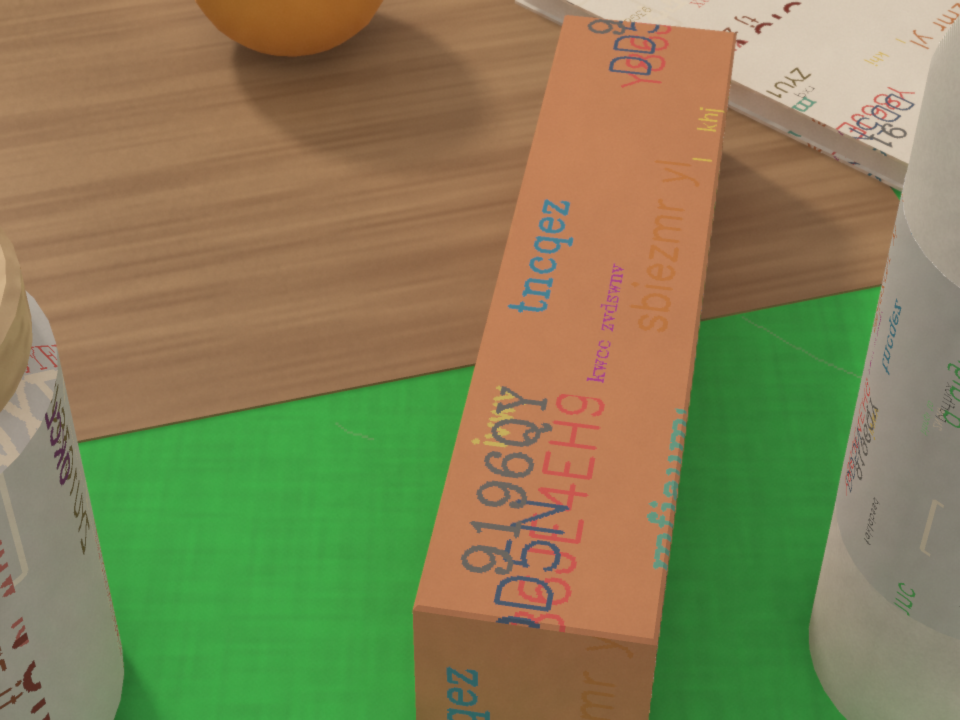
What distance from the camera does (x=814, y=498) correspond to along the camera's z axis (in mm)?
399

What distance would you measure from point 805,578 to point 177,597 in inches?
5.23

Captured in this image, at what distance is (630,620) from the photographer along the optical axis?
1.067ft

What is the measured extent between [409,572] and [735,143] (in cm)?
17.2

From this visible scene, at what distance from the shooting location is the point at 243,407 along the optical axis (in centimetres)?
41.7

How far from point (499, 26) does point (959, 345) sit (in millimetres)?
275

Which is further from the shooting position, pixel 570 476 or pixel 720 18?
pixel 720 18

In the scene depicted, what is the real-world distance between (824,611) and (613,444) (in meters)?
0.053

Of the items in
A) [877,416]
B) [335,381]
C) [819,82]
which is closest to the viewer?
[877,416]

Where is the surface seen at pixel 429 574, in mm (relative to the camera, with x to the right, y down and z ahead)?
(-9, 40, 333)

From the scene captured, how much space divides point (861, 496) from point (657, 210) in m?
0.107

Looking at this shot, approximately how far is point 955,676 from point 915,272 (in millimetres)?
85

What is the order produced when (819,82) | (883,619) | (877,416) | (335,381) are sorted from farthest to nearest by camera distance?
(819,82) > (335,381) > (883,619) > (877,416)

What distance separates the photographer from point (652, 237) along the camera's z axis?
1.320 ft

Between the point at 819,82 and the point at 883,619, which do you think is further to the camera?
the point at 819,82

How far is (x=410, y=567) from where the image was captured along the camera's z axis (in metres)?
0.384

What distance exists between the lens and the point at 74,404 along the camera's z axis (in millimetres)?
418

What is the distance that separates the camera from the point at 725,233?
1.520 ft

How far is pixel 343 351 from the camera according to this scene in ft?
1.414

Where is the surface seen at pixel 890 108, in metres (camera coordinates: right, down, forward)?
(0.111, -0.068, 0.487)

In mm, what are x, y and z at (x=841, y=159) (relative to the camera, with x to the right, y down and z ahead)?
(97, -54, 484)

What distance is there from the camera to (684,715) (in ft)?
1.173

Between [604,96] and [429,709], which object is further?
[604,96]
